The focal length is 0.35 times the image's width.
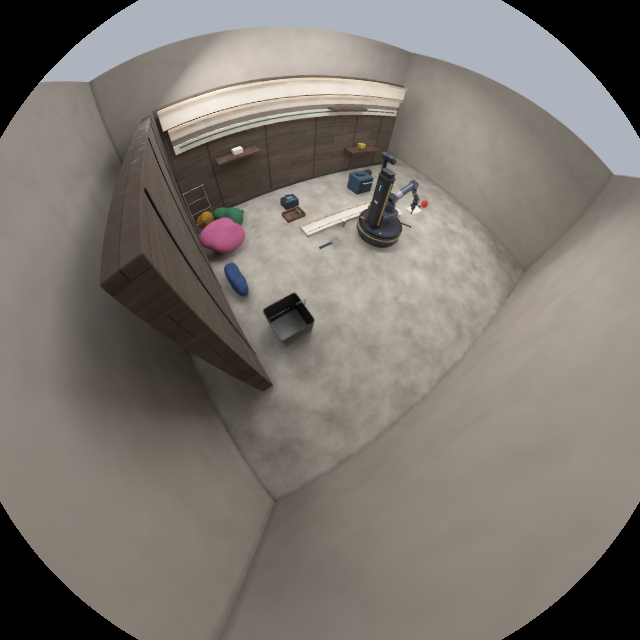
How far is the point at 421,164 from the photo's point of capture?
362.8cm

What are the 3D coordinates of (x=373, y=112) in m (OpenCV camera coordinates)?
(0.889, -3.447, 2.459)

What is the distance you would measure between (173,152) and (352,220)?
255.4cm

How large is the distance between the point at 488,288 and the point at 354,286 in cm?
211.6

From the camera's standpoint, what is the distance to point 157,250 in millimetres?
404

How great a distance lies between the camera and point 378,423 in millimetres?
1850

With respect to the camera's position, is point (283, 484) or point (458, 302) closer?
point (283, 484)

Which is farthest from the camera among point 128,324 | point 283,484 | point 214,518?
point 283,484

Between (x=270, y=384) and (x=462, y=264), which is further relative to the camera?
(x=462, y=264)

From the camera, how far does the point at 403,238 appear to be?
281.1 cm

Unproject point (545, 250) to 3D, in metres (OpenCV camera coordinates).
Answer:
(3.922, -1.209, 2.278)

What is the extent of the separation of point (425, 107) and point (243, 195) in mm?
3971

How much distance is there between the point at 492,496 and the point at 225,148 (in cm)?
362.0

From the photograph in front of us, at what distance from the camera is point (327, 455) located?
1.71 metres

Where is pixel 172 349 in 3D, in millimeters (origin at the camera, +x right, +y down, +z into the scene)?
(-1270, 254, 1607)

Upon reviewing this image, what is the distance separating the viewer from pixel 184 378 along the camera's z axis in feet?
5.08

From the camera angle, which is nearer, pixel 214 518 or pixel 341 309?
pixel 214 518

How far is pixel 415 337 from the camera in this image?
2218 millimetres

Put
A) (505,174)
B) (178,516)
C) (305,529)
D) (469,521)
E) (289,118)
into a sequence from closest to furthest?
(469,521) < (178,516) < (305,529) < (289,118) < (505,174)

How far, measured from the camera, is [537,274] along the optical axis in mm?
1937

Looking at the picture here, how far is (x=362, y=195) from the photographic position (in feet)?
10.39

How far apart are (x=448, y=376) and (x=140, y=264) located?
243.3 cm

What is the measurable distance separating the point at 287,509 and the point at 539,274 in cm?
377.1
